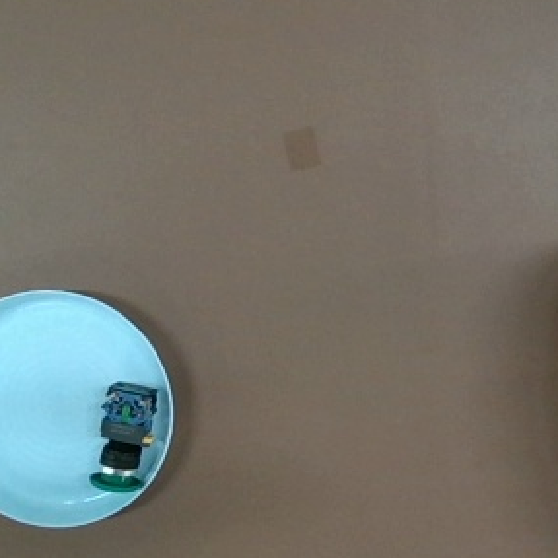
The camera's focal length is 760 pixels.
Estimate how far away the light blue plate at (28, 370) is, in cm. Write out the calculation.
True span ≈ 18.4 cm
Edges: (52, 290), (52, 525)
Apparent span = 525 - 290 = 235 px
Depth = focal length * true span / apparent span = 760 * 18.4 / 235 = 59.5 cm
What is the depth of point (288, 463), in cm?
59.4
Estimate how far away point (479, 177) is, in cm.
56.9
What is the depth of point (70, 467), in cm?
59.2
